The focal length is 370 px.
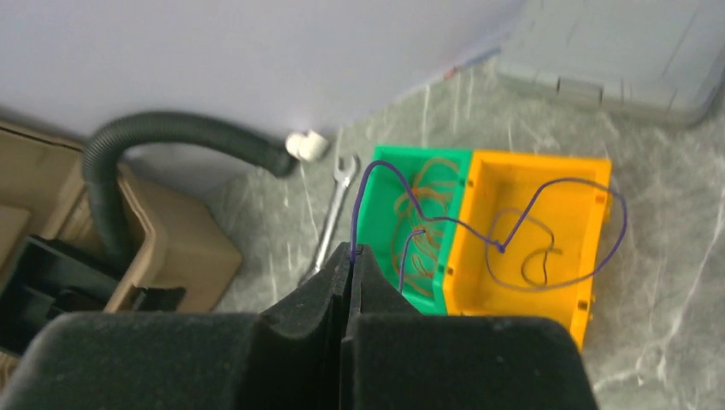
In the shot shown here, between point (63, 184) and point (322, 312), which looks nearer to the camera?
point (322, 312)

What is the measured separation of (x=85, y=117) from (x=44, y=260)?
25.5 centimetres

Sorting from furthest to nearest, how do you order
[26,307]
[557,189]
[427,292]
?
[26,307] → [427,292] → [557,189]

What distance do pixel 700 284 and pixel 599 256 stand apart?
0.251 feet

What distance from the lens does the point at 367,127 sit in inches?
22.07

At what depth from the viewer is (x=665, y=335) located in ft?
1.048

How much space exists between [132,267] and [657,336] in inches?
23.09

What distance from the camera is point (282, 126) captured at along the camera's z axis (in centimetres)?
59.5

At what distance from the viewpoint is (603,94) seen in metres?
0.356

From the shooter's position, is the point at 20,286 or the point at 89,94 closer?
the point at 89,94

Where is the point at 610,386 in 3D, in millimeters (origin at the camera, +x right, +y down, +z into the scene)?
(218, 165, 331)

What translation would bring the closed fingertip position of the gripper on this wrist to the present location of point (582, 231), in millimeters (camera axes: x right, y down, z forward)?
(220, 10, 222)

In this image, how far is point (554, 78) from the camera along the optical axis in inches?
15.02

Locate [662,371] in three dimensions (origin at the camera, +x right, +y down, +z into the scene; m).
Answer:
(0.251, 0.145, 0.315)

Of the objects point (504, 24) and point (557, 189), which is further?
point (504, 24)

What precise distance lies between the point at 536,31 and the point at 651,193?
0.206 metres

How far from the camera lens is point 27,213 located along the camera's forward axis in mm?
590

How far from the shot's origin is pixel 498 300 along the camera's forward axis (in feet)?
1.302

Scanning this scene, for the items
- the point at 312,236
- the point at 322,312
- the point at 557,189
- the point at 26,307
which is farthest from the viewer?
the point at 26,307

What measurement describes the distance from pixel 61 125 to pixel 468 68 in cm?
58.9

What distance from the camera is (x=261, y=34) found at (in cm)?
42.4

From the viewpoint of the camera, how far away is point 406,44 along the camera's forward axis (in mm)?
461

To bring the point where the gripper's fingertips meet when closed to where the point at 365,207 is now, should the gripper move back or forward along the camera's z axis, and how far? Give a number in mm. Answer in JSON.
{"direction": "forward", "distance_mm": 280}

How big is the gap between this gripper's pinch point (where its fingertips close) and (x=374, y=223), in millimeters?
295

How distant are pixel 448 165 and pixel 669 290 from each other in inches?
9.04

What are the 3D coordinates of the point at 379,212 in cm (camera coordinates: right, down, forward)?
(1.2, 1.1, 44.8)

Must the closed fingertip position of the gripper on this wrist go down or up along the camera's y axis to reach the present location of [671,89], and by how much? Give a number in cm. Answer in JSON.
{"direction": "up", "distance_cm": 11.9}
